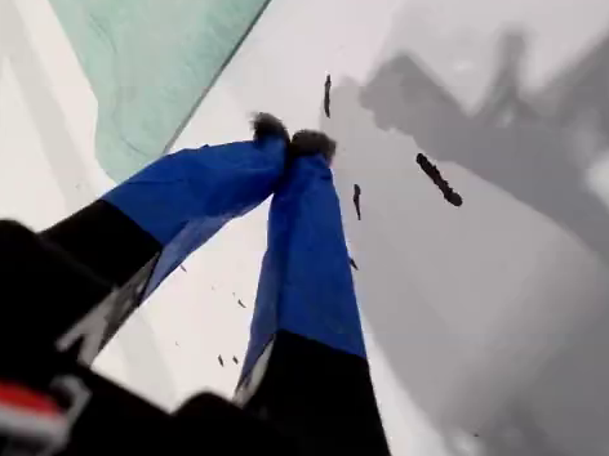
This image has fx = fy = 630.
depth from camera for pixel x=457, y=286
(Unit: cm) 17.5 centimetres
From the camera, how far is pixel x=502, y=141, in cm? 15.7 centimetres
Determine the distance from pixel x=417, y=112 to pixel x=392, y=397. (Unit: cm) 8.9 centimetres
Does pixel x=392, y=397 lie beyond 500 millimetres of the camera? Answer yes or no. No
